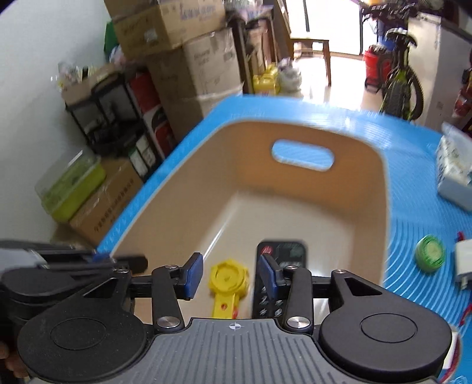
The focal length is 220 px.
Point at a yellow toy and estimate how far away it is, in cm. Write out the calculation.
Position in the image: (228, 281)
Edge pixels: (209, 289), (248, 289)
Size in the image = 248 − 209 = 39 px
Real size ≈ 4.3 cm
Depth = focal length × real size / size in the image = 220 × 4.3 / 39 = 24.3 cm
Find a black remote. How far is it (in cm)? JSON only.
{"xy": [280, 251], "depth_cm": 19.9}
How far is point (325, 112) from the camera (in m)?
0.457
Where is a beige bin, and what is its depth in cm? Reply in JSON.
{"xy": [380, 189], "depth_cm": 17.6}
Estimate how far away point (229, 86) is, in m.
1.001
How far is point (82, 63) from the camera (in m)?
0.818
